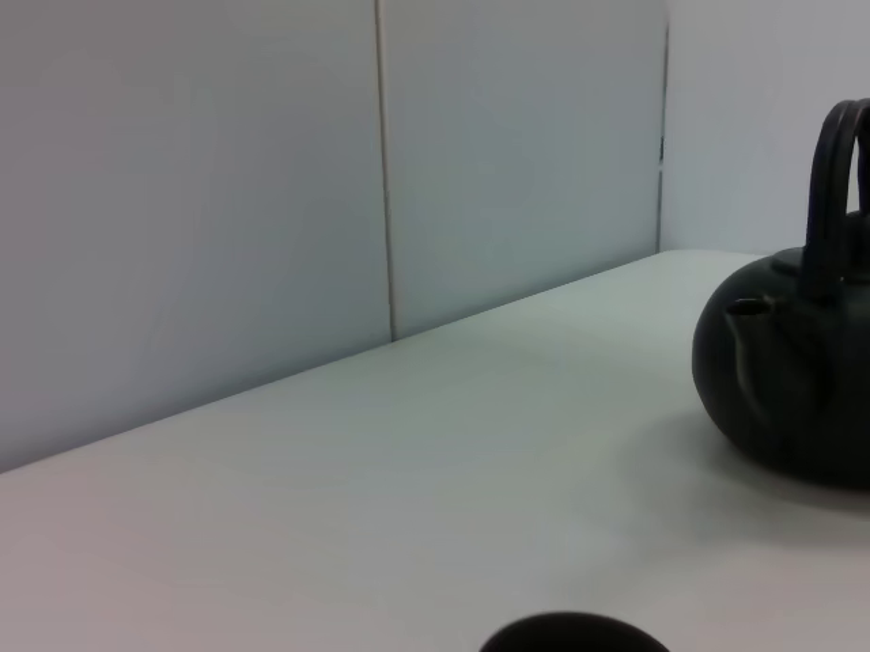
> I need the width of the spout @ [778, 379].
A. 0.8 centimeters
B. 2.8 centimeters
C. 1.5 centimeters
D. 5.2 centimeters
B.
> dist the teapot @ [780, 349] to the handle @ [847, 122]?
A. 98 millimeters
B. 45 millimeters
A.
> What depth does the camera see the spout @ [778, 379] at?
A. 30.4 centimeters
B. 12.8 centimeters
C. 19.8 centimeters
A.
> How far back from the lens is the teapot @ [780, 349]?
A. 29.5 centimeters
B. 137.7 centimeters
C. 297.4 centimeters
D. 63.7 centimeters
A.
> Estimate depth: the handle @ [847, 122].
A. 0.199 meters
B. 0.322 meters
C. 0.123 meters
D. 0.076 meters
B.
